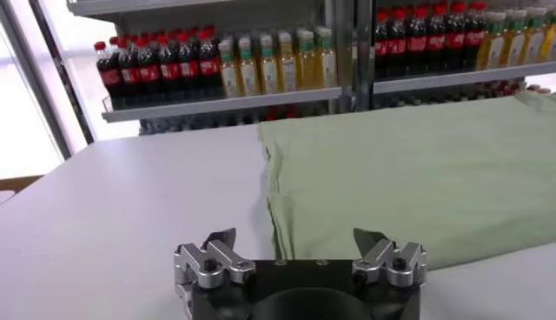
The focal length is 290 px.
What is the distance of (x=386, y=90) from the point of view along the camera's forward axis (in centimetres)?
106.8

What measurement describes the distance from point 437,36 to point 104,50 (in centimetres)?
118.1

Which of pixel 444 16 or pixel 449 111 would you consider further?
pixel 444 16

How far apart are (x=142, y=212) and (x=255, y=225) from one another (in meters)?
0.14

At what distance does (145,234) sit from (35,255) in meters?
0.11

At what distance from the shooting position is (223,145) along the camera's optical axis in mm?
485

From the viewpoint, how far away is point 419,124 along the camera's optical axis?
19.24 inches

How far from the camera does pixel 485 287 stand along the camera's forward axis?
0.21 metres

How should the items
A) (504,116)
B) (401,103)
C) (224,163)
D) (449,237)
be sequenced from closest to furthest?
1. (449,237)
2. (224,163)
3. (504,116)
4. (401,103)

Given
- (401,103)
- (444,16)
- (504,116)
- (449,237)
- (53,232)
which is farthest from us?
(401,103)

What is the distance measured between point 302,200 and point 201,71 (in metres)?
0.85

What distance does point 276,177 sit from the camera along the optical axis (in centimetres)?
37.6

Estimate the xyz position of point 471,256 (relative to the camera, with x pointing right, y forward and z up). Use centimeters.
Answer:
(16.2, 23.7, -7.7)

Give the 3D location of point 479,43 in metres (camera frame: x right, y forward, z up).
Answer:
(0.732, 1.033, 0.441)

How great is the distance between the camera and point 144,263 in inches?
10.39

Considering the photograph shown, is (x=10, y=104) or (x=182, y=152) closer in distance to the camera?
(x=182, y=152)

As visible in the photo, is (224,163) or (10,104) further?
(10,104)

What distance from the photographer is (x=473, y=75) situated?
105.4 centimetres

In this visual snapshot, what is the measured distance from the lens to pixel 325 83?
3.473ft

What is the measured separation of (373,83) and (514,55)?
53.7 cm

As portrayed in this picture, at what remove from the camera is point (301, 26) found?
126.0cm

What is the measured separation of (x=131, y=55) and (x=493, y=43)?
1.30 meters

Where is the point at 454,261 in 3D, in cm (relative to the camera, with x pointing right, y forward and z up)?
(14.6, 23.5, -8.0)
